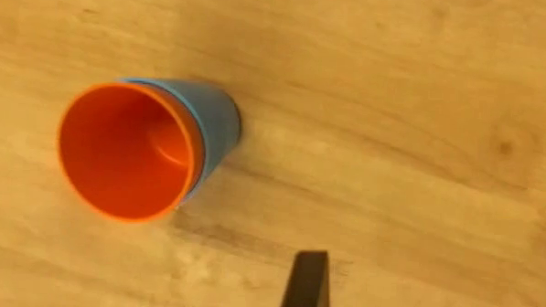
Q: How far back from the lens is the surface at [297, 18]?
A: It's 44 centimeters away.
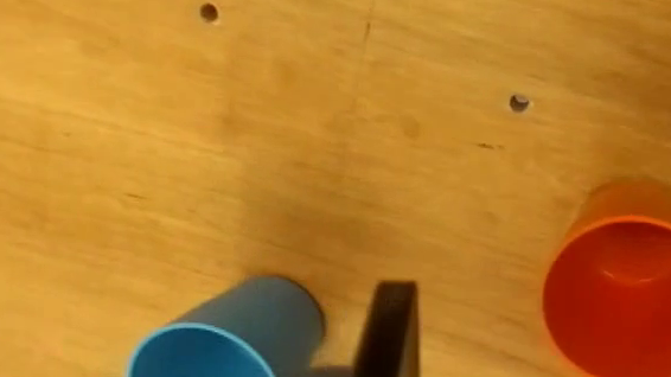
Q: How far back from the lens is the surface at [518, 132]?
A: It's 42 centimeters away.
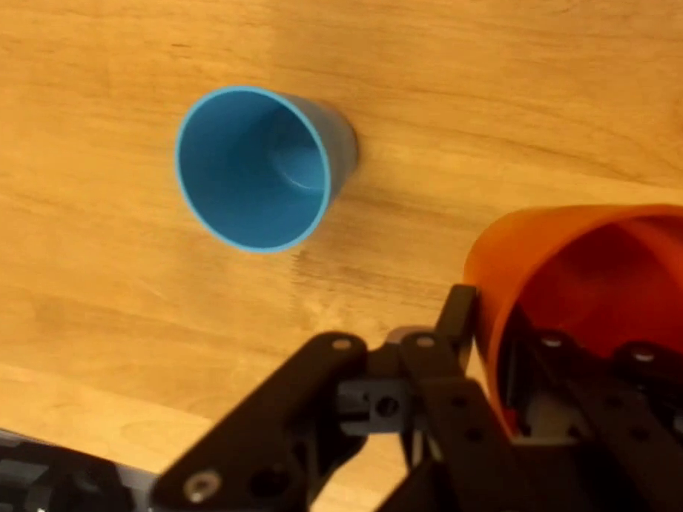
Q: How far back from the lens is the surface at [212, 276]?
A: It's 38 centimeters away.
